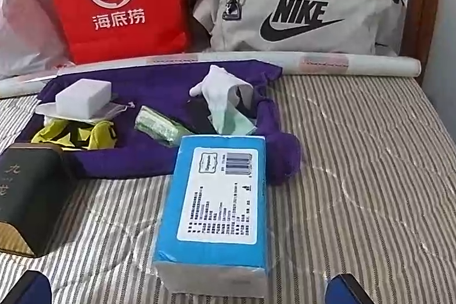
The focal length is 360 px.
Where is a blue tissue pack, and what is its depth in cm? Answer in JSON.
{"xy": [220, 206], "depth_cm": 30.5}
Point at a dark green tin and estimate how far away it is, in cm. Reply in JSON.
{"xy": [20, 197], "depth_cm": 33.7}
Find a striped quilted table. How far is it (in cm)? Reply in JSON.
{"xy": [356, 188], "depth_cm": 37.9}
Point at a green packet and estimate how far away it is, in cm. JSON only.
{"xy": [162, 124], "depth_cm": 40.5}
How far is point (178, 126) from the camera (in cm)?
39.4
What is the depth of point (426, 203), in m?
0.35
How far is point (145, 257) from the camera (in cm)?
34.6
